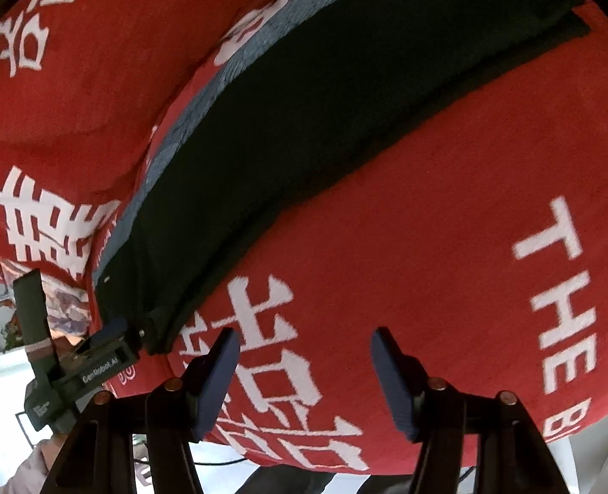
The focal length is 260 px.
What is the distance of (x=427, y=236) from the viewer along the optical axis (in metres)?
0.129

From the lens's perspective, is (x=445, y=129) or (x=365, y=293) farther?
(x=365, y=293)

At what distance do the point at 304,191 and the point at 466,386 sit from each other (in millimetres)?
160

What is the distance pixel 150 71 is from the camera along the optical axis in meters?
0.217

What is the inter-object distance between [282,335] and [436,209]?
135mm

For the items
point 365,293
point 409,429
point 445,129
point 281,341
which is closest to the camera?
point 409,429

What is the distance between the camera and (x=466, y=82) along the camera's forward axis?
0.104m

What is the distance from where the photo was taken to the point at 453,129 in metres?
0.116

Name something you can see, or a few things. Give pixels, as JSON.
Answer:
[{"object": "pants", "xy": [311, 124]}]

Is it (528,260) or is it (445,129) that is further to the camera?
(445,129)

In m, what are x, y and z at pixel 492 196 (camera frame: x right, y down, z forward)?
(0.096, -0.028, 0.108)

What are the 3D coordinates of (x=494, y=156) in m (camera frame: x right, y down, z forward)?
(0.099, -0.049, 0.105)

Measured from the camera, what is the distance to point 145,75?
219 millimetres

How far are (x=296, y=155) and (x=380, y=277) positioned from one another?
0.092 metres

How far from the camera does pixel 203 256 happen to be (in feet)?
0.694

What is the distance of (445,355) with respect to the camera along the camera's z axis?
4.93 inches

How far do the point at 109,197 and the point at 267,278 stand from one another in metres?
0.393

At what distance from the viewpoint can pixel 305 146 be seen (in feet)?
0.512
